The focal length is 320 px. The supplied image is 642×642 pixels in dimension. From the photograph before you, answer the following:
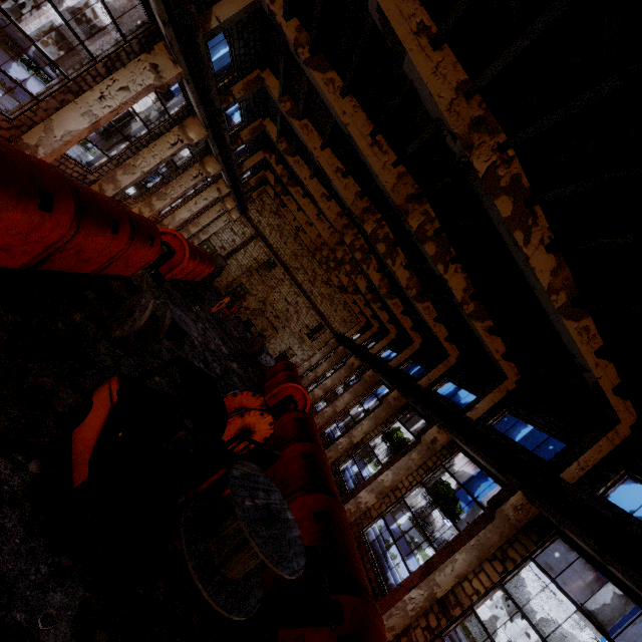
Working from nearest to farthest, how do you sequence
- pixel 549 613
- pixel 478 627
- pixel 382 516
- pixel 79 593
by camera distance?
pixel 79 593, pixel 382 516, pixel 549 613, pixel 478 627

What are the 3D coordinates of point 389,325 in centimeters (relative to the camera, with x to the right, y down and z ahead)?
(577, 38, 2695)

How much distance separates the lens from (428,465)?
1325 centimetres

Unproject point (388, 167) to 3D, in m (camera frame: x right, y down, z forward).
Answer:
(2.53, -5.76, 12.00)

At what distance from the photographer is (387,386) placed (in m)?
21.0

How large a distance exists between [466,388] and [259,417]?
10884 millimetres

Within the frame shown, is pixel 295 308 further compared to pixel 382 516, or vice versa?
pixel 295 308

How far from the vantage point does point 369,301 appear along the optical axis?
2644 cm

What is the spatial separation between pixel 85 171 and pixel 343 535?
647 inches

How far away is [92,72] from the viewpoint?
9781mm

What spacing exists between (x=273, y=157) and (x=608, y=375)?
23.5m

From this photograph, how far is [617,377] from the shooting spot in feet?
30.1

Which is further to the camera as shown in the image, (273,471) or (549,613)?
(549,613)

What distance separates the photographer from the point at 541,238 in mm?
8320

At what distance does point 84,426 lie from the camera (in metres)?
5.44

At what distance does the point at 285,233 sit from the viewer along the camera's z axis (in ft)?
111

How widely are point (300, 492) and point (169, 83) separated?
1364 cm

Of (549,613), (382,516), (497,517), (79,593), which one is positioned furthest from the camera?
(549,613)

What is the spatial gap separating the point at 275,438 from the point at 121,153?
45.7 ft

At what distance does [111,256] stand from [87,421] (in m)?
6.72

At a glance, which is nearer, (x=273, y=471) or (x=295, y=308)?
(x=273, y=471)

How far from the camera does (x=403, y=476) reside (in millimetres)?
13508

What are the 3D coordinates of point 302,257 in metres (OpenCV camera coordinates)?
(-1.98, -6.80, 34.28)
